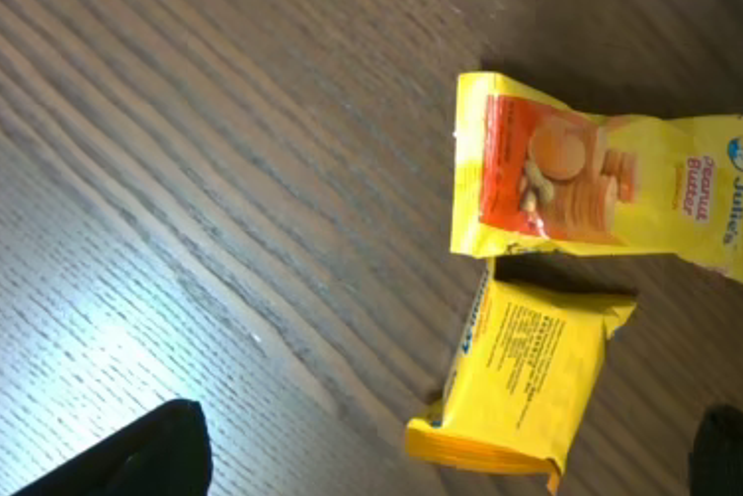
Relative to my fingers, the yellow packet at (579, 184) is on my right.
The z-distance from the camera to the yellow packet at (579, 184) is 21.9 cm.
